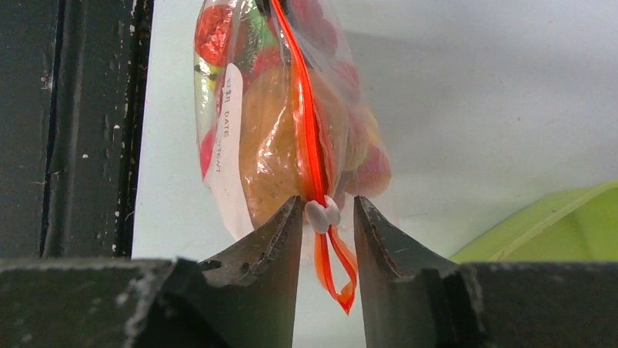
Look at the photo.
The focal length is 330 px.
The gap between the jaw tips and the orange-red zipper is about 1.4 inches.
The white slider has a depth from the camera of 5.8 inches.
